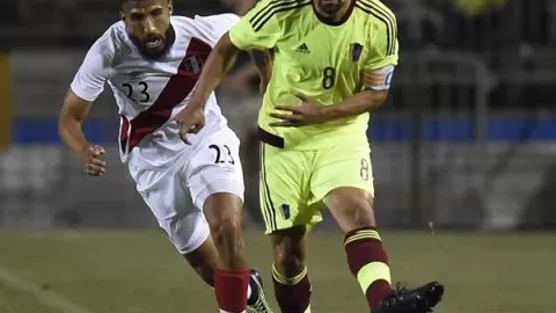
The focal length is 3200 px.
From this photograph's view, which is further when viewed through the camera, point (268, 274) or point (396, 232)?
point (396, 232)

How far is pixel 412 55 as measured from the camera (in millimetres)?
36722

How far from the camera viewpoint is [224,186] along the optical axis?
1583 centimetres

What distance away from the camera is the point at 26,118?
37.7m

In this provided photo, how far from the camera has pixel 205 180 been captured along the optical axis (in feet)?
52.9

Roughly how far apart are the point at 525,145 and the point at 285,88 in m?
21.9

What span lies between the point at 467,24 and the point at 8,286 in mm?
14531

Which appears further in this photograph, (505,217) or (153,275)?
(505,217)

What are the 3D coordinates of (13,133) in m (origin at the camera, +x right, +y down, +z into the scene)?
(-3.09, -0.26, 37.43)

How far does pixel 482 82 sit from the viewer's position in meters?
36.9

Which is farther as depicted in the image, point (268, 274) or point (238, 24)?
point (268, 274)

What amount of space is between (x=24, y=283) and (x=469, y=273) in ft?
13.4

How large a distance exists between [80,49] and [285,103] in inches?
896

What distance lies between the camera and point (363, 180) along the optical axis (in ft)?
47.0

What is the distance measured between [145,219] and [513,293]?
47.0ft

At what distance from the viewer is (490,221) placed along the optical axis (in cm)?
3641

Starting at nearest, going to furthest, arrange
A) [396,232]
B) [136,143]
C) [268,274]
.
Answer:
1. [136,143]
2. [268,274]
3. [396,232]

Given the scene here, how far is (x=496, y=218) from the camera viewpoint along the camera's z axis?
36.4 m

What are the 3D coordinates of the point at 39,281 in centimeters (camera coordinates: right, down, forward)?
(-184, 96, 2473)

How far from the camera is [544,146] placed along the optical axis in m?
36.6

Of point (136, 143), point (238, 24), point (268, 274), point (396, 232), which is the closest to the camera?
point (238, 24)

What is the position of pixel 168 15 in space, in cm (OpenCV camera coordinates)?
(-55, -71, 1616)

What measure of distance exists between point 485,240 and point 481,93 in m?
3.99
